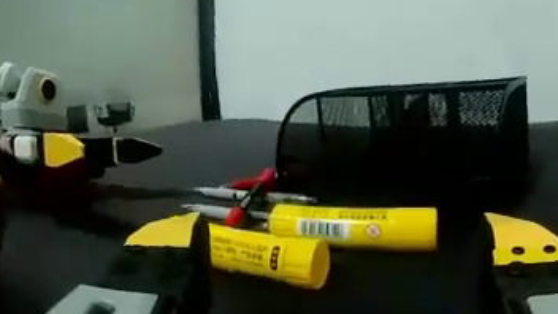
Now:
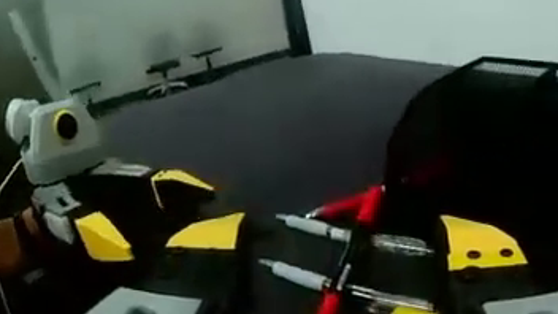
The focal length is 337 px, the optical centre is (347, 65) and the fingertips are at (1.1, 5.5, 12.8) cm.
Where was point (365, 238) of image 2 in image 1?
[262, 194]
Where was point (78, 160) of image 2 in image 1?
[48, 120]
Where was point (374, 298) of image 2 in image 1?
[268, 216]
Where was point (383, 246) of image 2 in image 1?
[275, 197]
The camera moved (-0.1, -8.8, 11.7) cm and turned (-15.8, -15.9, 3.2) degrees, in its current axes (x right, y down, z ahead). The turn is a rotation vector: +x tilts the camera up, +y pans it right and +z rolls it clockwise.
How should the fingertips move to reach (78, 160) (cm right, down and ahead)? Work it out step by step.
Same point in image 1: (48, 120)
Lens distortion: large, but it has little effect on this depth
Without the rotation = (48, 120) rotated by (15.8, 15.9, -3.2) degrees = (188, 36)
Parallax in y = 36 − 160 = -124 px
Pixels from centre = 36 − 65 = -29 px
Depth = (focal length × move down − pixels from centre × move ahead) ÷ parallax = (337 × (-8.8) − (-29) × 11.7) ÷ (-124) = (-2965.6 − (-339.3)) ÷ (-124) = -2626.3 ÷ (-124) = 21.2 cm
Right of the camera ≈ -23.1 cm
Down from the camera ≈ 8.2 cm
Offset = (right, down, depth) − fingertips = (-23.1, 8.2, 21.2) − (1.1, 5.5, 12.8) = (-24.2, 2.7, 8.4) cm
Between the fingers? no
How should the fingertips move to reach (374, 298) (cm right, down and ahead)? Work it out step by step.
Same point in image 1: (268, 216)
Lens distortion: too large to triangulate
Depth ≈ 16.4 cm
Right of the camera ≈ 1.6 cm
Down from the camera ≈ 13.8 cm
Offset = (right, down, depth) − fingertips = (1.6, 13.8, 16.4) − (1.1, 5.5, 12.8) = (0.5, 8.3, 3.6) cm
Between the fingers? no
